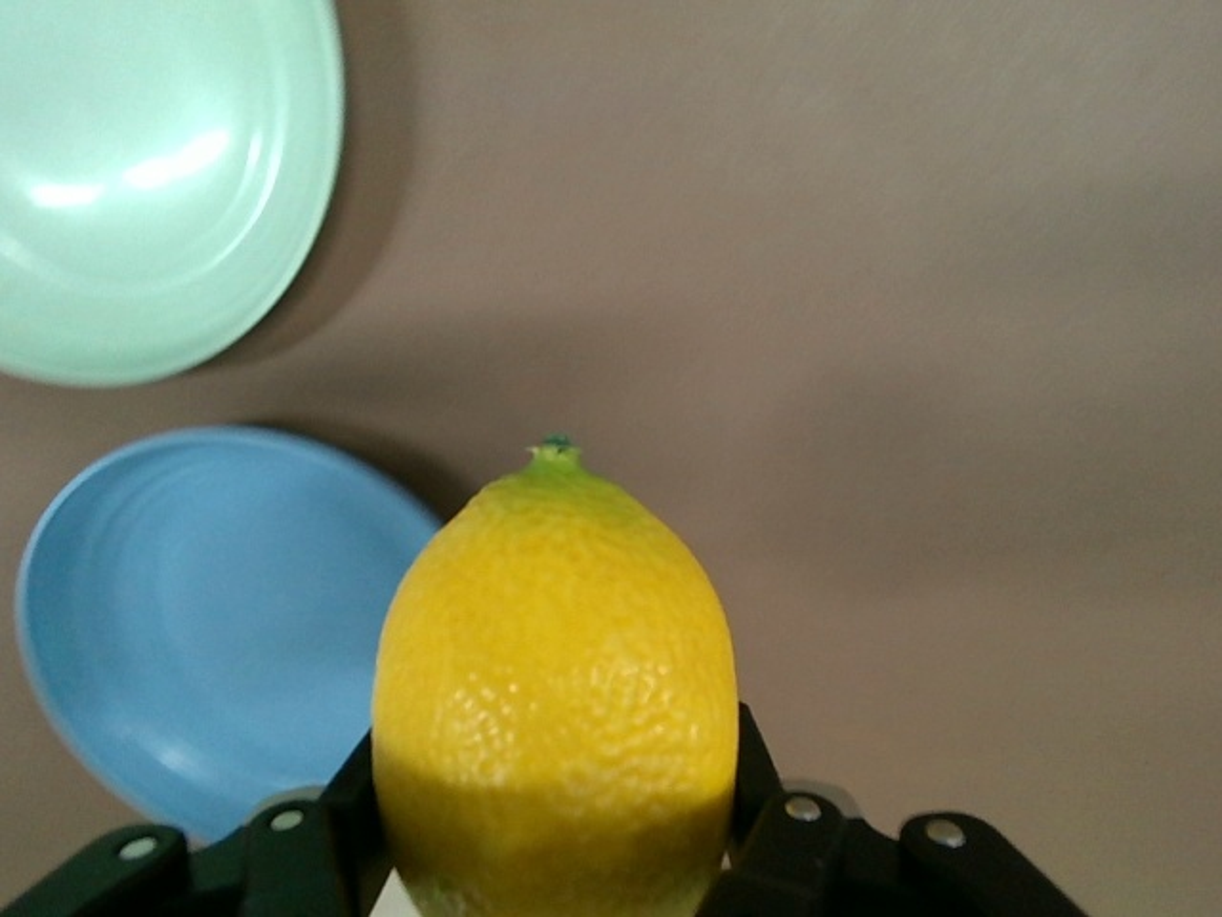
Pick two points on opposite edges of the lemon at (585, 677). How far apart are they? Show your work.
Real size ≈ 6.1 cm
Edges: (375, 677), (734, 677)
Size in the image = 734 − 375 = 359 px
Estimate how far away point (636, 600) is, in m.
0.117
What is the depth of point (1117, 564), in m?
0.274
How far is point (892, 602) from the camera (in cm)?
28.7
